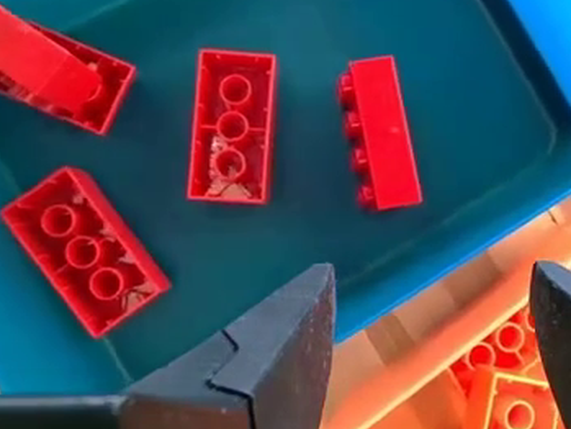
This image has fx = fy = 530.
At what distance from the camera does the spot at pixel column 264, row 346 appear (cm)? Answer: 7.3 cm
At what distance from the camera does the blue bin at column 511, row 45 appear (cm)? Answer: 25.6 cm
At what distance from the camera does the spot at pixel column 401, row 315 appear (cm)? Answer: 25.2 cm
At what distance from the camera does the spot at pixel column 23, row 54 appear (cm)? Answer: 21.2 cm
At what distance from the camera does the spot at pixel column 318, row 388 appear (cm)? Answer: 9.1 cm
